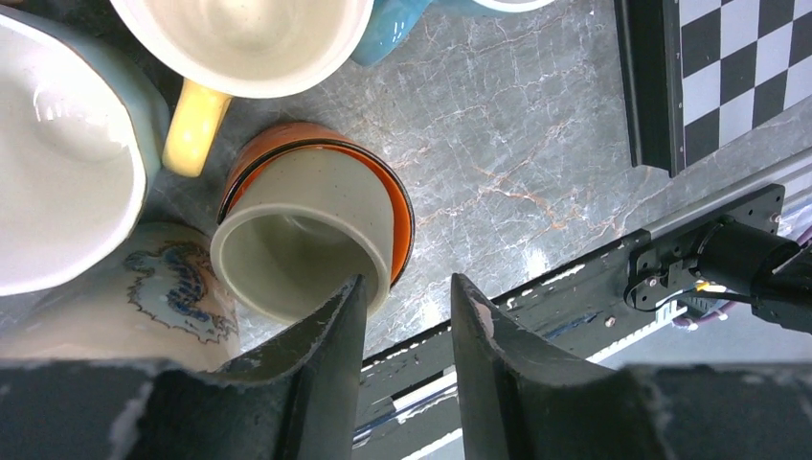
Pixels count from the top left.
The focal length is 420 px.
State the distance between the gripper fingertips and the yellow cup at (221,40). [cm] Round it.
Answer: 16 centimetres
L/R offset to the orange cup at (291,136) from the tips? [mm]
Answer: Left by 50 millimetres
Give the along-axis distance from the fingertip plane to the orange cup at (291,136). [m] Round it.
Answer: 0.06 metres
